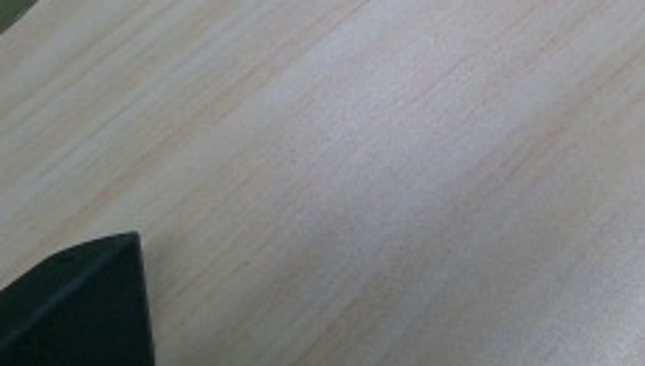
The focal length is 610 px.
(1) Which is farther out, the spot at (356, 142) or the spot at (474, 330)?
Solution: the spot at (356, 142)
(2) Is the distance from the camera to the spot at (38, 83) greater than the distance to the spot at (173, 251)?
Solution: yes
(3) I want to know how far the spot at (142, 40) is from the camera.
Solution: 0.134 m
